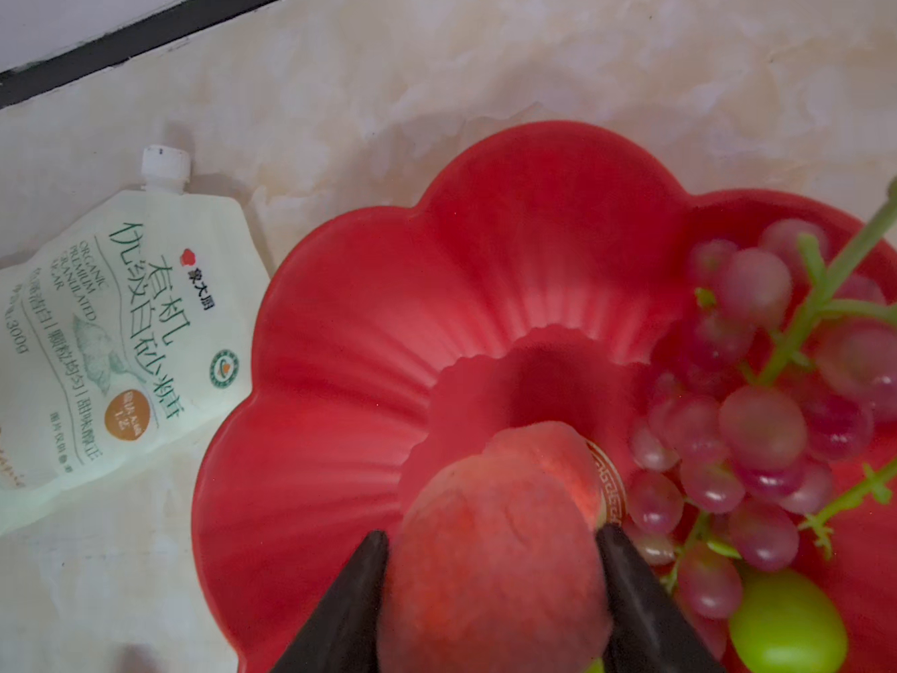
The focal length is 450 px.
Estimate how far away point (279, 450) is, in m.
0.18
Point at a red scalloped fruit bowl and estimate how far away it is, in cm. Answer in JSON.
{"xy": [477, 312], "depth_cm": 18.5}
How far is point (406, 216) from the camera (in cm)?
15.4
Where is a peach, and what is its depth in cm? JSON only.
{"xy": [494, 625], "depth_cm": 7.1}
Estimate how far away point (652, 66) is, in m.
0.18
